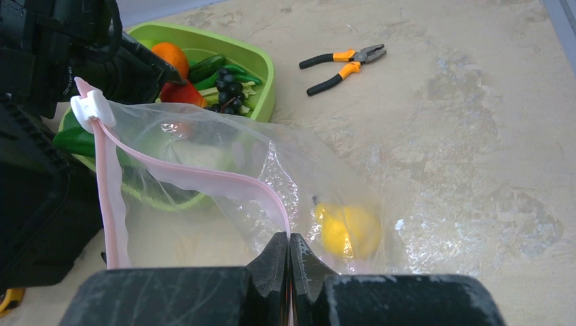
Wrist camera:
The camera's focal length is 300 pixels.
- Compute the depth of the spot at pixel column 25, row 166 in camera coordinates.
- 377 millimetres
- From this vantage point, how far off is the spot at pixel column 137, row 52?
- 349 millimetres
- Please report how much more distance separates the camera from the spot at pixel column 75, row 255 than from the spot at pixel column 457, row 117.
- 81 millimetres
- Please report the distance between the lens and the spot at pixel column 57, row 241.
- 440 millimetres
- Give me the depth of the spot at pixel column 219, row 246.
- 441 millimetres
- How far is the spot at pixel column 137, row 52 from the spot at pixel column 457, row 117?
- 427 millimetres
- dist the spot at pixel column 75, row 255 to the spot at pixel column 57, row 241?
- 66 millimetres
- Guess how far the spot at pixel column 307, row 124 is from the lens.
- 472 millimetres
